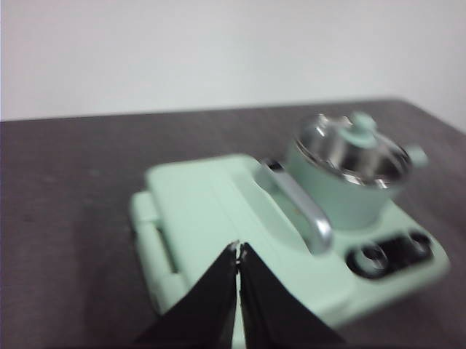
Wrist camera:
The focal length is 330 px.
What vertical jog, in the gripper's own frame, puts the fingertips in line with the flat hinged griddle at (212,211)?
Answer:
In the gripper's own frame, the vertical correction needed to align with the flat hinged griddle at (212,211) is 10.4 centimeters down.
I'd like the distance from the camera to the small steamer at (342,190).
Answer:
The distance between the lens and the small steamer at (342,190) is 39.8 centimeters.
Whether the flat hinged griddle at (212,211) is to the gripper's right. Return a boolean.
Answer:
false
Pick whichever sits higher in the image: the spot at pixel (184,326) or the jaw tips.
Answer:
In the image, the jaw tips appear higher than the spot at pixel (184,326).
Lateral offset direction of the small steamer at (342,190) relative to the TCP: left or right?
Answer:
To center on the small steamer at (342,190), the arm must translate right.
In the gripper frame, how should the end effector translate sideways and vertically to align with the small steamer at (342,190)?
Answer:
The sideways and vertical offset from the gripper's axis to the small steamer at (342,190) is 12.4 centimeters right and 8.6 centimeters down.
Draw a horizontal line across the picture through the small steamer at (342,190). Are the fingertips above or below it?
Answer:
The fingertips appear below the small steamer at (342,190) in the picture.
